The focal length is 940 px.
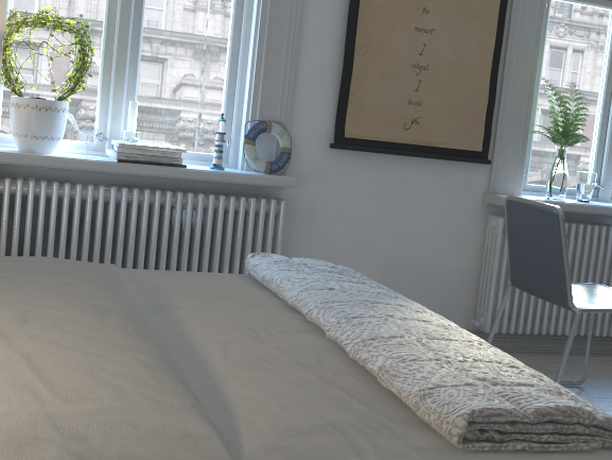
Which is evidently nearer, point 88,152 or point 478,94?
point 88,152

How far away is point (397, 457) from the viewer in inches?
54.1

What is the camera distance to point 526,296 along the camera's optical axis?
4371 millimetres

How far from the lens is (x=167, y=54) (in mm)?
4016

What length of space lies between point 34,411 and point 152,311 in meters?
0.79

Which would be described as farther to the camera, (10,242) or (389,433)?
(10,242)

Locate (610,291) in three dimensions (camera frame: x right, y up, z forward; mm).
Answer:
(1212, -246, 3670)

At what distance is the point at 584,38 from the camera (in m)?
4.56

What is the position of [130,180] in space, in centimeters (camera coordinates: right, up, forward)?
(-71, 21, 393)

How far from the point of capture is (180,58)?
4038 mm

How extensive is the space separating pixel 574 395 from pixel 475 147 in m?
2.79

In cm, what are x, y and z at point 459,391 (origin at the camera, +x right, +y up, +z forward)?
(25, -26, 152)

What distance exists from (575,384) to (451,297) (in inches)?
29.3

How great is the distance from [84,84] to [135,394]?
2.74m

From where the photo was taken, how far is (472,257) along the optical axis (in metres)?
4.42

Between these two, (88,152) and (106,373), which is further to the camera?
(88,152)

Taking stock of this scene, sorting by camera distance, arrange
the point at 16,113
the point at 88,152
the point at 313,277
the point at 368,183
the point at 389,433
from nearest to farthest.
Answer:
the point at 389,433, the point at 313,277, the point at 16,113, the point at 88,152, the point at 368,183

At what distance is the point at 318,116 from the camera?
162 inches

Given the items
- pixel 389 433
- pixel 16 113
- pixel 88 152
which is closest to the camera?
pixel 389 433

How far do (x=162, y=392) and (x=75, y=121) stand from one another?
107 inches

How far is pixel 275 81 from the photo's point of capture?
401 cm

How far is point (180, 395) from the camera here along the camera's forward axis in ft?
4.74

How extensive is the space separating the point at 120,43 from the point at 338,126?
3.20 feet
